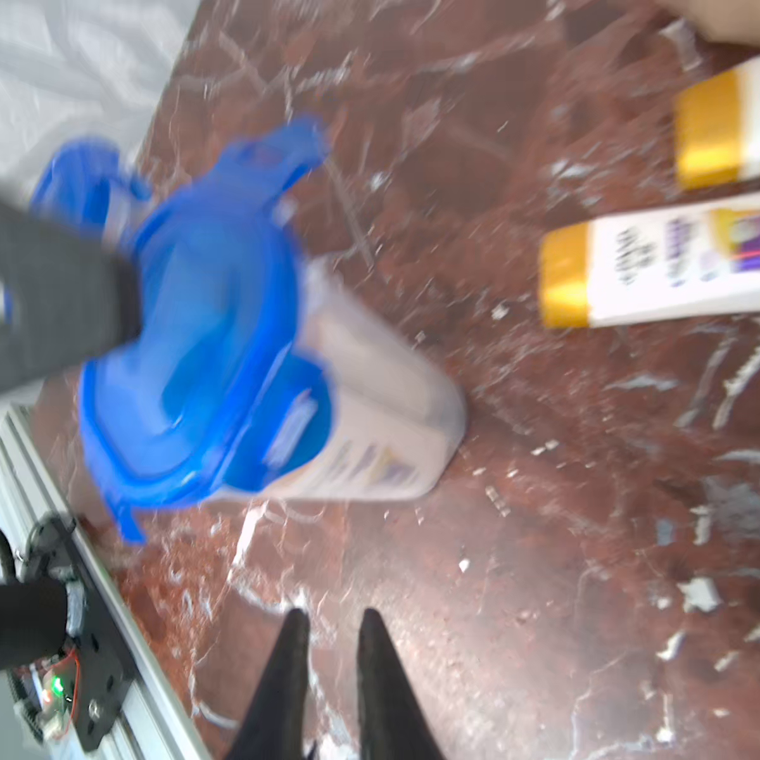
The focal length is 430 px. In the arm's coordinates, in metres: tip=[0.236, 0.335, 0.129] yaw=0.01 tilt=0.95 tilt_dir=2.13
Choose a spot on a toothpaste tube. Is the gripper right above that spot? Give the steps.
Toothpaste tube: at (755, 254)
Going straight down, the gripper lands at: (331, 626)
Offset right in the picture ≈ 0.103 m
Offset up in the picture ≈ 0.101 m
Picture right, in the arm's axes = (cos(yaw), sin(yaw)) = (cos(0.01), sin(0.01)) = (1.000, 0.010)
Picture up, in the arm's axes = (-sin(yaw), cos(yaw)) = (-0.010, 1.000)
Move = offset right × picture right + offset up × picture up = 0.103 × (1.000, 0.010) + 0.101 × (-0.010, 1.000) = (0.102, 0.102) m
Target = tip + move = (0.236, 0.335) + (0.102, 0.102) = (0.338, 0.437) m
Length of the move = √(0.102² + 0.102²) = 0.144 m
Lined up (within 0.02 m)? 0.144 ≥ 0.02, so no
